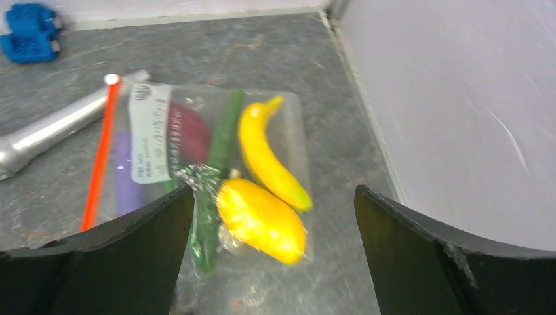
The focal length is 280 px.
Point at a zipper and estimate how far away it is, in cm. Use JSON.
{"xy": [99, 161], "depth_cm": 35.7}
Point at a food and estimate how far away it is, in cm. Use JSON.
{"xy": [262, 157], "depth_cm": 33.9}
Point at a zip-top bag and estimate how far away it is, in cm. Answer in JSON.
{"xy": [210, 177], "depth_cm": 32.3}
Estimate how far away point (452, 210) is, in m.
0.376
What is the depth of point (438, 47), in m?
0.352
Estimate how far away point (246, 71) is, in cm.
45.5
